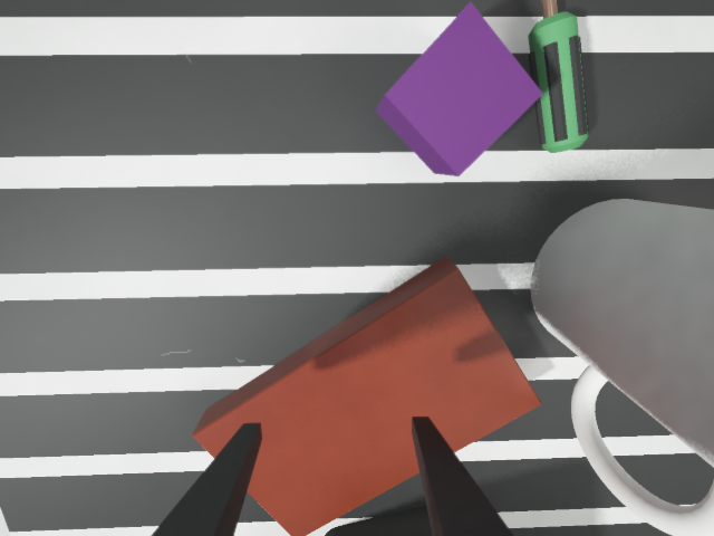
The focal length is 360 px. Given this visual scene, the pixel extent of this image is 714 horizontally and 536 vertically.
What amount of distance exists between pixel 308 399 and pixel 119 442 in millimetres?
122

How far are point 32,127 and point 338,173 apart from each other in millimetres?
138

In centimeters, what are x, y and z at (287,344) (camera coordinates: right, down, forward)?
(-3.8, 4.1, 19.7)

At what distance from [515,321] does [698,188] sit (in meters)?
0.109

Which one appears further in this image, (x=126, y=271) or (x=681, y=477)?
(x=681, y=477)

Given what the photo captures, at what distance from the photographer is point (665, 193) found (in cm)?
18.1

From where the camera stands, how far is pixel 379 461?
7.63 inches

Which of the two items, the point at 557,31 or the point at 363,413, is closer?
the point at 557,31

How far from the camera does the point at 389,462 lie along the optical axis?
7.64 inches

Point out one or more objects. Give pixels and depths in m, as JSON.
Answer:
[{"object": "block", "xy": [459, 95], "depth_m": 0.129}, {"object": "box", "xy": [372, 400], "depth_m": 0.183}, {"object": "mug", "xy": [637, 332], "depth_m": 0.122}]

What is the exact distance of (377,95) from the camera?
0.165m

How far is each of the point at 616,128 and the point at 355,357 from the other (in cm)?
16.5

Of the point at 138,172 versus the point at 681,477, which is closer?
the point at 138,172

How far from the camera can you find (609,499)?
235 mm

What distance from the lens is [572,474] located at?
22.8 cm

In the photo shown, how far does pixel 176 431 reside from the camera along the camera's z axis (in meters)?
0.210

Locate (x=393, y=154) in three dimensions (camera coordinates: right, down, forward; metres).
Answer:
(0.017, -0.053, 0.172)

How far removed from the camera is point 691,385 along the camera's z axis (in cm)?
10.3
